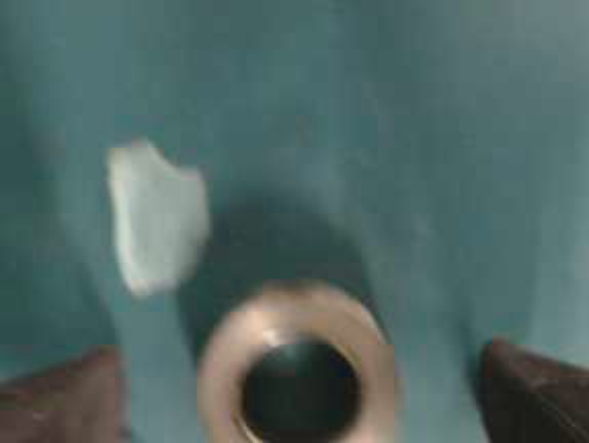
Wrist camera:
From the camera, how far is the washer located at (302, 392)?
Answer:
It's 16.0 cm away.
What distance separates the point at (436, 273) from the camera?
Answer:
The camera is 15.6 cm from the point at (436, 273).
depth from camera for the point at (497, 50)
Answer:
Its depth is about 15.1 cm.
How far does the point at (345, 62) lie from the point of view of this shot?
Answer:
Maybe 15.1 cm.
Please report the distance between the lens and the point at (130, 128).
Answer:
The point at (130, 128) sits about 15.3 cm away.
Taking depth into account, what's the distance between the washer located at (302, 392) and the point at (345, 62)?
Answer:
Around 4.1 cm.
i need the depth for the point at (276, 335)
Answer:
Roughly 15.4 cm from the viewpoint.
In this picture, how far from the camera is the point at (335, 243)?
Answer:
Depth: 15.5 cm.
